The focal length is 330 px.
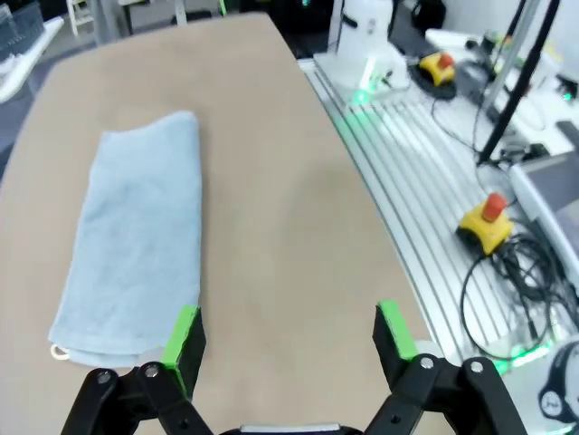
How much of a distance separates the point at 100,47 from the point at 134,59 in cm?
17.2

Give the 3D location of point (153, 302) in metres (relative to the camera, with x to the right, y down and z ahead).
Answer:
(-0.148, 0.086, 0.334)

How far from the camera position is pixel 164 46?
0.640 m

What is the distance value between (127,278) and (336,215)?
0.870ft

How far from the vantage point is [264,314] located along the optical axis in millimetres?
335

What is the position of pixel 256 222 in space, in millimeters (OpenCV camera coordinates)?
(-38, -2, 396)

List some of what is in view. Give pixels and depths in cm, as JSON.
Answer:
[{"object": "towel", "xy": [137, 246], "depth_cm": 37.1}]

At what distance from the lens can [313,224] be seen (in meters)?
0.397

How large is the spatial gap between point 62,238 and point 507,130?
100.2 centimetres

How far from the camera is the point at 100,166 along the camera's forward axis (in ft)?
1.441

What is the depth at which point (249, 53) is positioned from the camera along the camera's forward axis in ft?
2.013

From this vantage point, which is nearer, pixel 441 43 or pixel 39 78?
pixel 441 43

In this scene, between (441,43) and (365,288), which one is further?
(441,43)

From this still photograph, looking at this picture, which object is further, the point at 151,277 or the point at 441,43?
the point at 441,43

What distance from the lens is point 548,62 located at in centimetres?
72.1

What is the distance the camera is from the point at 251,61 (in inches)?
23.50

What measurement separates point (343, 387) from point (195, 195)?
0.290 metres

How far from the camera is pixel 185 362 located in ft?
0.365
